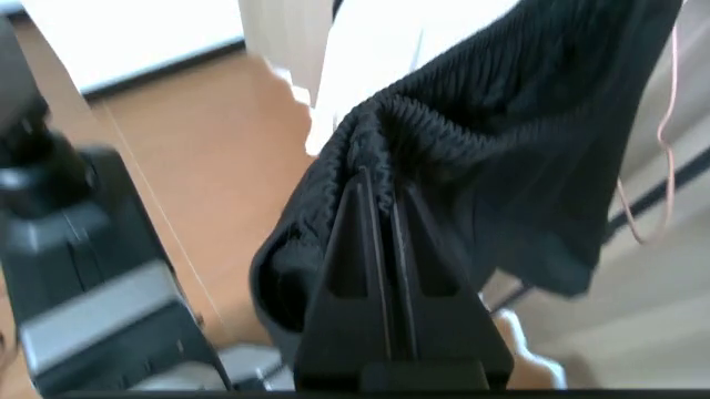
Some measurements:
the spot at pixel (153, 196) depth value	1.475 m
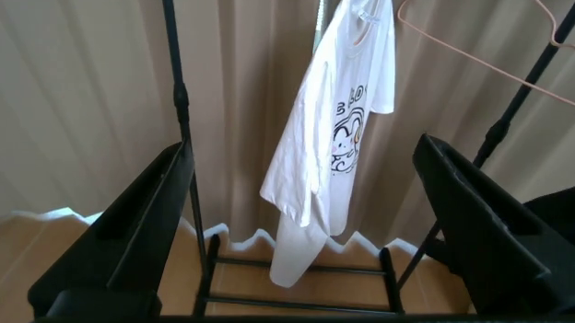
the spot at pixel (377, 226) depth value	1.354 m
